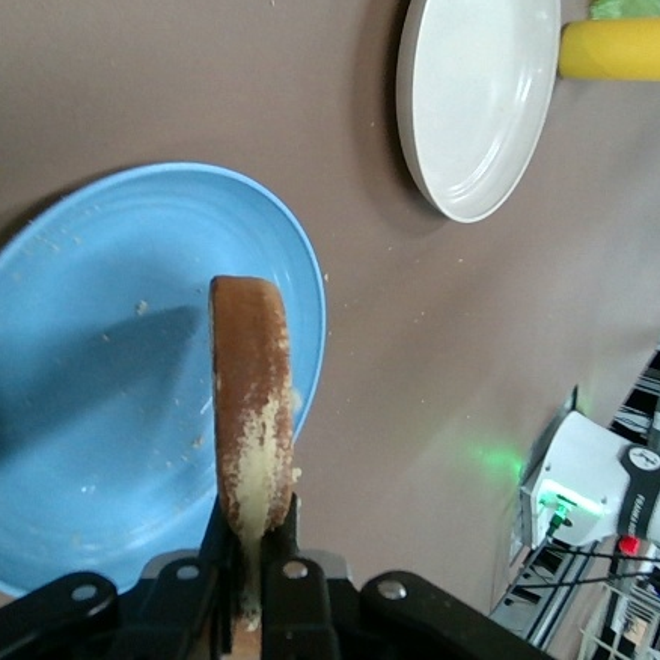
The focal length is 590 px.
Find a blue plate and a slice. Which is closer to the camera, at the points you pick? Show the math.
Blue plate: at (59, 388), depth ≈ 23.9 cm
Slice: at (252, 404), depth ≈ 13.4 cm
Compare the depths: 13.4 < 23.9
Answer: slice
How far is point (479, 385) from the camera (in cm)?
59.0
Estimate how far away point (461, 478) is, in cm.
62.7
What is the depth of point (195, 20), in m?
0.246
